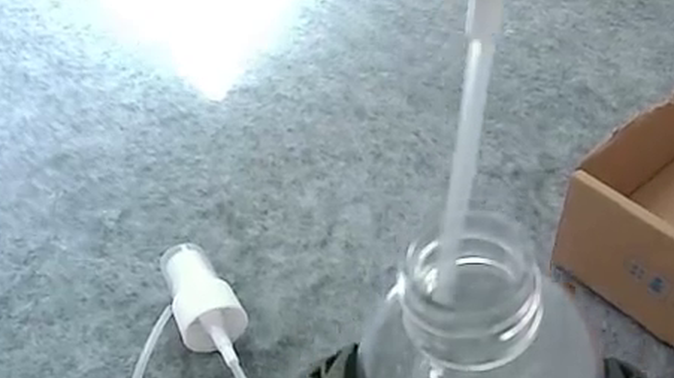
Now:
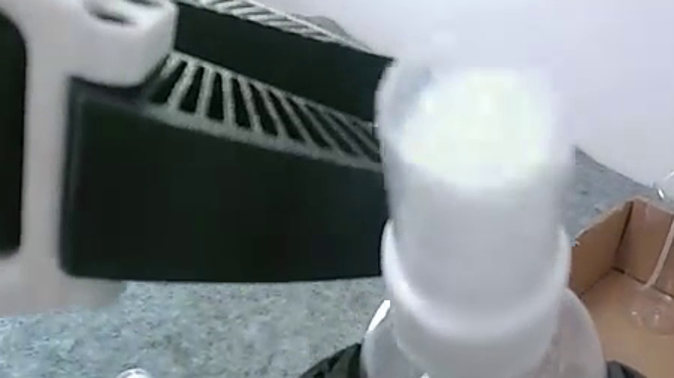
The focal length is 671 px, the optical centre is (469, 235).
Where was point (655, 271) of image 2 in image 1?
out of view
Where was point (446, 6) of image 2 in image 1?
out of view
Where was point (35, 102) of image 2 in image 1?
out of view
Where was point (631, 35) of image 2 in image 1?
out of view
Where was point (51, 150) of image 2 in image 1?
out of view
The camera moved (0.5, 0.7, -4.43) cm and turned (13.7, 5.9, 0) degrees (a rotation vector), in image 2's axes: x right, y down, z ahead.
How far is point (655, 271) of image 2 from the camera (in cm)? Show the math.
Match in image 1: out of view, so can't triangulate
Estimated depth ≈ 38.0 cm
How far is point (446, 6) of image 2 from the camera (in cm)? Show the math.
Match in image 1: out of view, so can't triangulate
Estimated depth ≈ 60.2 cm
